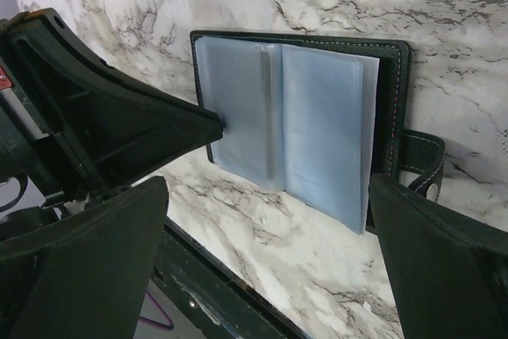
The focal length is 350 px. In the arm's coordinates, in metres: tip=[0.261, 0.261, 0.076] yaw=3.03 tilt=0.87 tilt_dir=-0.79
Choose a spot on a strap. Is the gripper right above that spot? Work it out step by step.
Strap: at (422, 150)
Where the gripper would land: (330, 149)
Error right in the image ≈ 0.043 m
Error up in the image ≈ 0.008 m
Image right, in the arm's axes = (cos(yaw), sin(yaw)) = (cos(3.03), sin(3.03)) = (-0.994, 0.111)
Image up, in the arm's axes = (-sin(yaw), cos(yaw)) = (-0.111, -0.994)
Move = error right × image right + error up × image up = 0.043 × (-0.994, 0.111) + 0.008 × (-0.111, -0.994) = (-0.044, -0.003) m
Target = tip + move = (0.261, 0.261) + (-0.044, -0.003) = (0.217, 0.258) m
Length of the move = √((-0.044)² + (-0.003)²) = 0.044 m
Lined up (within 0.02 m)? 0.044 ≥ 0.02, so no
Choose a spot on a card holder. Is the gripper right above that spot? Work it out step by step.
Card holder: at (365, 117)
Where the gripper would land: (330, 149)
Error right in the image ≈ 0.022 m
Error up in the image ≈ 0.024 m
Image right, in the arm's axes = (cos(yaw), sin(yaw)) = (cos(3.03), sin(3.03)) = (-0.994, 0.111)
Image up, in the arm's axes = (-sin(yaw), cos(yaw)) = (-0.111, -0.994)
Move = error right × image right + error up × image up = 0.022 × (-0.994, 0.111) + 0.024 × (-0.111, -0.994) = (-0.025, -0.021) m
Target = tip + move = (0.261, 0.261) + (-0.025, -0.021) = (0.236, 0.240) m
Length of the move = √((-0.025)² + (-0.021)²) = 0.033 m
Lined up (within 0.02 m)? 0.033 ≥ 0.02, so no
